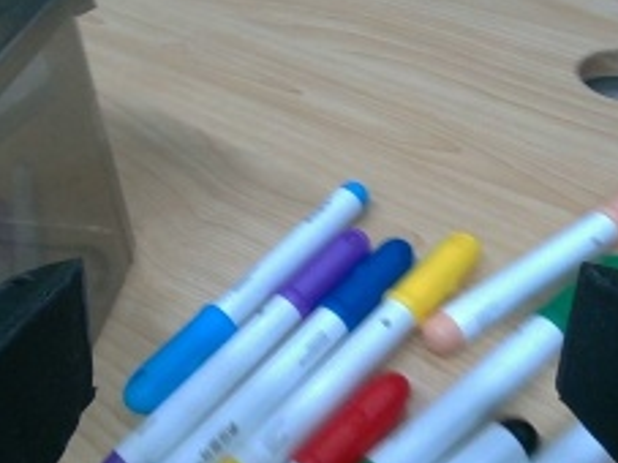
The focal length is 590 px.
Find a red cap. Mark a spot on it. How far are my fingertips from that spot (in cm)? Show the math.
Where the fingertips would meet: pixel (312, 300), depth ≈ 11.2 cm
Red cap: pixel (368, 415), depth ≈ 19.0 cm
Ahead = object depth − fingertip depth = 19.0 − 11.2 = 7.8 cm
Right of the fingertips ≈ 2.4 cm
Down from the fingertips ≈ 4.1 cm
Straight-line distance = √(ahead² + right² + down²) = √(7.8² + 2.4² + 4.1²) = 9.1 cm
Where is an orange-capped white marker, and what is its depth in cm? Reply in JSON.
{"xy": [485, 303], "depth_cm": 21.4}
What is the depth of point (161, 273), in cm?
26.1
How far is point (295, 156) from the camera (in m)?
0.301
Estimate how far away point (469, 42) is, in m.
0.350
